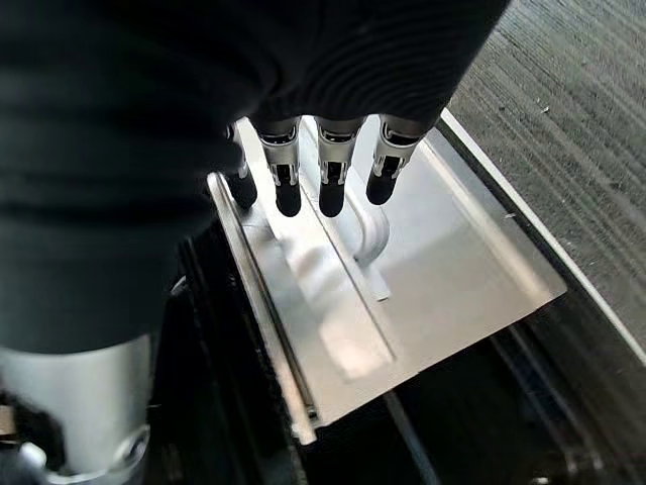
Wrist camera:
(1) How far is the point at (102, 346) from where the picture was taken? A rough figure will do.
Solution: ~0.06 m
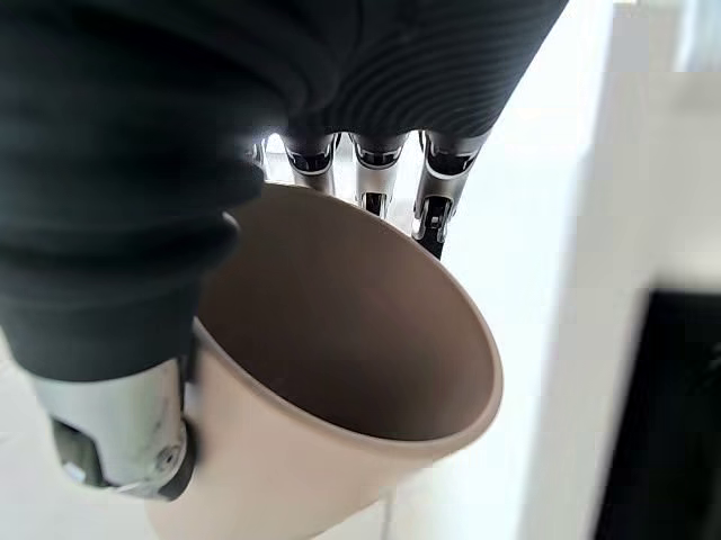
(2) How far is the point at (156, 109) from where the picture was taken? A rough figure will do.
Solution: ~0.04 m
